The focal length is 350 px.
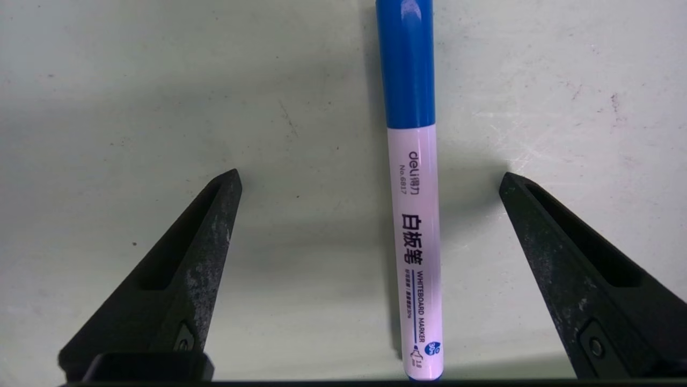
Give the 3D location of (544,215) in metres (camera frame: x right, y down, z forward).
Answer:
(0.055, 0.005, 0.094)

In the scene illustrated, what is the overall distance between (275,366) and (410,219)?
0.311 ft

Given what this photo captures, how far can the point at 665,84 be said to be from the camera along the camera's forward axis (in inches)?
4.58

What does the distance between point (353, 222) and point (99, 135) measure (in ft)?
0.316

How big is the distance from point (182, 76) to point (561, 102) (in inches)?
5.08

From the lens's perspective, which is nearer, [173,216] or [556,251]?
[556,251]

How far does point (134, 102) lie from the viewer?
0.385 ft

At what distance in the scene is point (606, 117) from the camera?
12.0cm

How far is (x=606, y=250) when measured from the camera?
0.084m

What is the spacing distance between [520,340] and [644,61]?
11.6 centimetres

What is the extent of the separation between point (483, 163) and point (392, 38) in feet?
0.183

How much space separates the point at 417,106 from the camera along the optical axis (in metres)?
0.104

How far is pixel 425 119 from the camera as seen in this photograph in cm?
10.5

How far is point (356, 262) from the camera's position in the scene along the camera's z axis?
5.40 inches

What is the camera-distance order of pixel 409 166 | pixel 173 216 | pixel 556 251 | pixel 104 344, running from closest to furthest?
pixel 104 344 → pixel 556 251 → pixel 409 166 → pixel 173 216

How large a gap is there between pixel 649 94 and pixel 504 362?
120 mm

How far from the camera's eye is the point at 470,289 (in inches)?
5.57

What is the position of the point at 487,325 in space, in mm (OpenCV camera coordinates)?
(62, 56, 148)

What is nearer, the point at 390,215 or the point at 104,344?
the point at 104,344

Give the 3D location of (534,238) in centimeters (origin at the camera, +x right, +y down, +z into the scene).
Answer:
(5.6, 1.2, 10.0)

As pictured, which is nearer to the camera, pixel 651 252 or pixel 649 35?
pixel 649 35

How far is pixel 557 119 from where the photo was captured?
0.393ft

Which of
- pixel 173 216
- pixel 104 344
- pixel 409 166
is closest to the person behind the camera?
pixel 104 344
